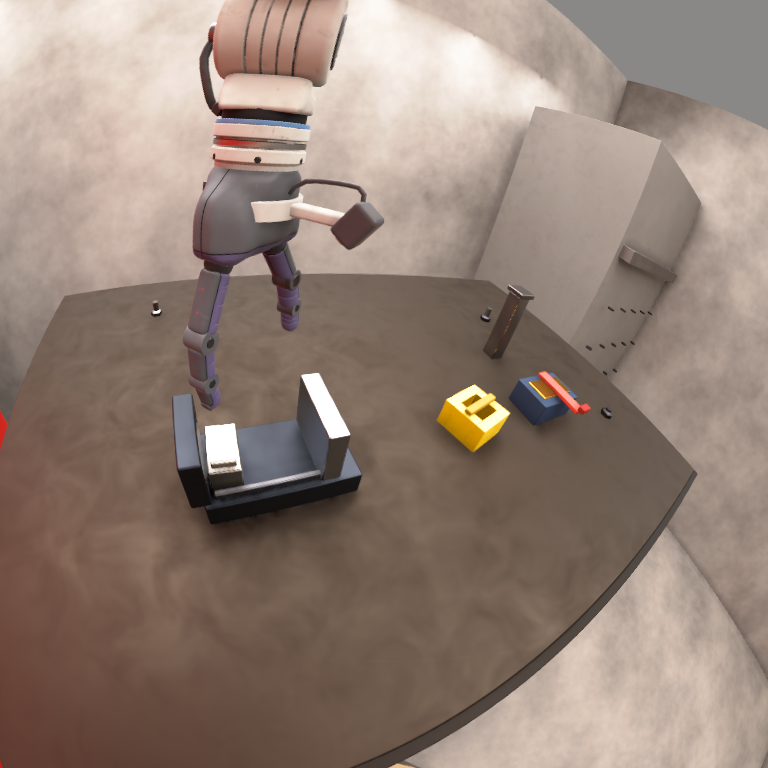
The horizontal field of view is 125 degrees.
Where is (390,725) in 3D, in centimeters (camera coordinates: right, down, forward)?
(0.5, 23.9, 16.4)

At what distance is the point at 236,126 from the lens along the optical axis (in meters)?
0.140

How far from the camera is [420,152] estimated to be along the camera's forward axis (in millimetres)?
1090

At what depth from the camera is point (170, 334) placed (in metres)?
0.427

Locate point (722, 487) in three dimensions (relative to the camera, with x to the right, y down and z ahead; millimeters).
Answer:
(1666, 509, 1104)

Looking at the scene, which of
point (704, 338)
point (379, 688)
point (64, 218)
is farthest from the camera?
point (704, 338)

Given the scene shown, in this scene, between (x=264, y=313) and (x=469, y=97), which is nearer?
(x=264, y=313)

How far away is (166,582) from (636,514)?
536 millimetres

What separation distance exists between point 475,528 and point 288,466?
0.187 metres

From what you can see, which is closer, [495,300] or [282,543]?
[282,543]

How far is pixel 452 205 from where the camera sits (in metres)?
1.309

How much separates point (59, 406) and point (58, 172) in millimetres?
902

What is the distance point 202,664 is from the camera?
0.167 m

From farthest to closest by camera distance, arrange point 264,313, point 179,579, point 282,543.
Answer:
point 264,313 > point 282,543 > point 179,579

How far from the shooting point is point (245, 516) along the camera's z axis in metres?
0.268

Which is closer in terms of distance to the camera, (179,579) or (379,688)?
(379,688)

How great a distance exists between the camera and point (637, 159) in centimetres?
77.0

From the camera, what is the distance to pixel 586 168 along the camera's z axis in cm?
94.6

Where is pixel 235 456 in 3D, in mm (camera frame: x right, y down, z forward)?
(-116, 57, 254)

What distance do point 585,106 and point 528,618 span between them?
2025mm

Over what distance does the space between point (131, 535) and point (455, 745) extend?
104.3 cm

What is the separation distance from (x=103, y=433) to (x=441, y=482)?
14.25 inches

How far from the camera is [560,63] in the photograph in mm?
954
